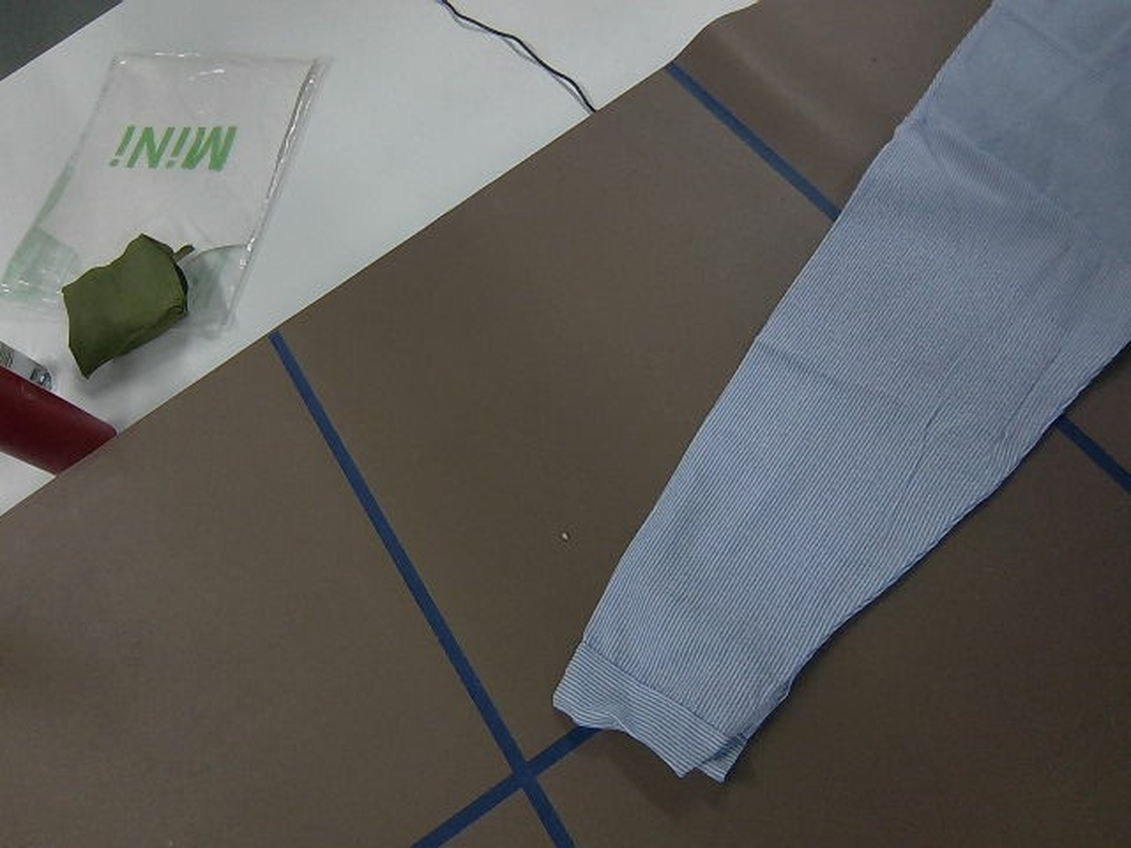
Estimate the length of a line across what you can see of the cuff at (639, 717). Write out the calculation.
Physical span: about 11.1 cm
Edges: (564, 673), (726, 770)
Span in the image = sqrt((726 - 564)^2 + (770 - 673)^2) = 189 px
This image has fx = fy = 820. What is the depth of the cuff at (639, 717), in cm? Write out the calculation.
Distance from the camera = focal length * physical span / span in the image = 820 * 11.1 / 189 = 48.2 cm
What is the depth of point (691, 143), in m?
0.659
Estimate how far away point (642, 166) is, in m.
0.660
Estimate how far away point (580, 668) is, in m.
0.517
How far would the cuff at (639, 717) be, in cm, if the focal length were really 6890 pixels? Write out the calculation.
Distance from the camera = focal length * physical span / span in the image = 6890 * 11.1 / 189 = 404.7 cm
